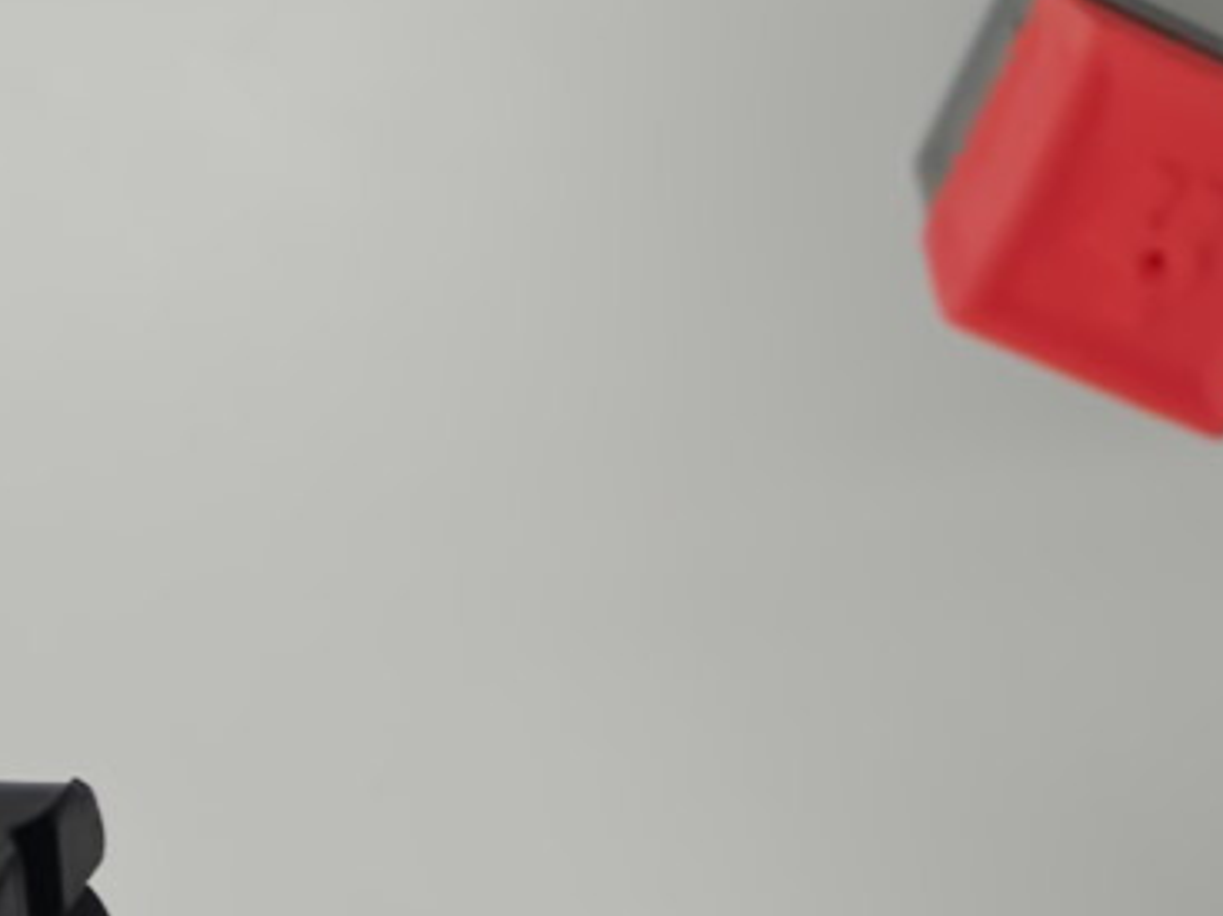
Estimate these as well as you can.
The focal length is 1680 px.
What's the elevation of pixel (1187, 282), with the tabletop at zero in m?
0.103
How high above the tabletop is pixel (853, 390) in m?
0.000
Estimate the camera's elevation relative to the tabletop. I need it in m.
0.375
